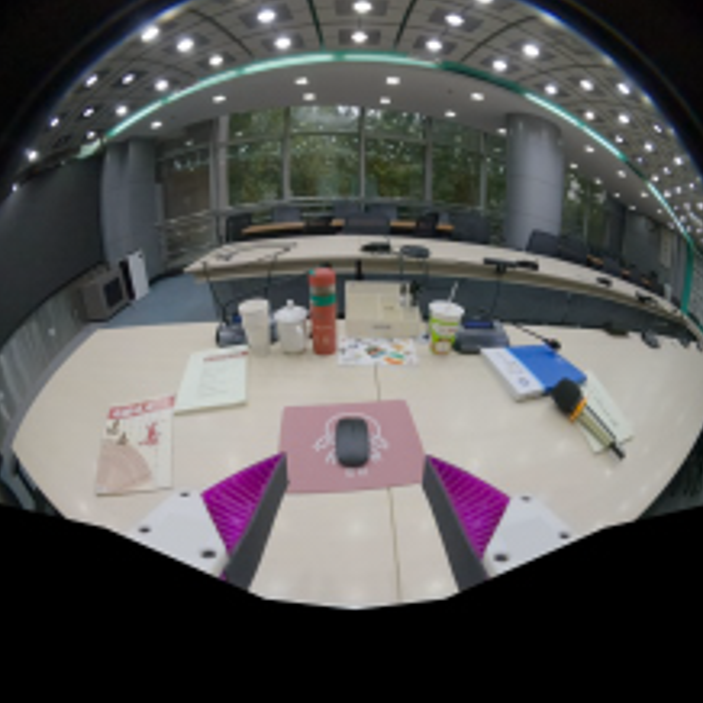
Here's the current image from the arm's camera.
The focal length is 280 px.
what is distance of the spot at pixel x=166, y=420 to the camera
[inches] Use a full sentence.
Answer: Relative to the camera, the spot at pixel x=166, y=420 sits at a depth of 20.2 inches.
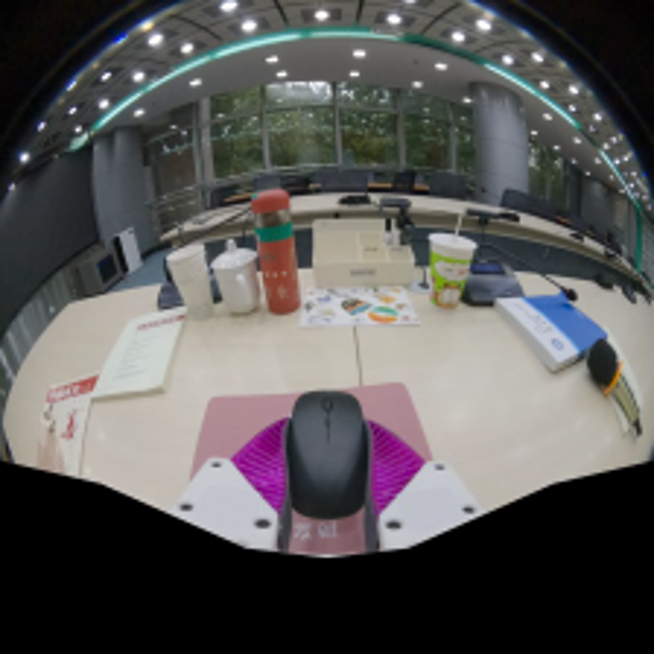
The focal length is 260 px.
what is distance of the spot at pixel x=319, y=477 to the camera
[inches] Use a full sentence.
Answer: Relative to the camera, the spot at pixel x=319, y=477 sits at a depth of 4.5 inches.
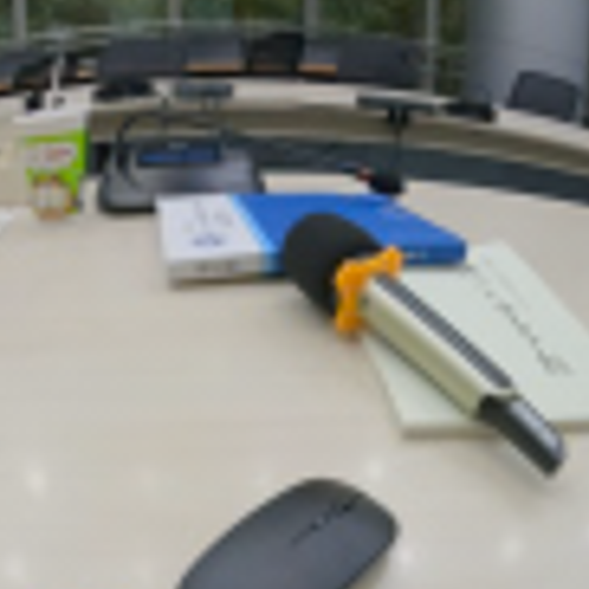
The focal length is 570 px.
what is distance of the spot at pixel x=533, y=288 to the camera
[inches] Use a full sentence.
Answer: Relative to the camera, the spot at pixel x=533, y=288 sits at a depth of 20.6 inches.
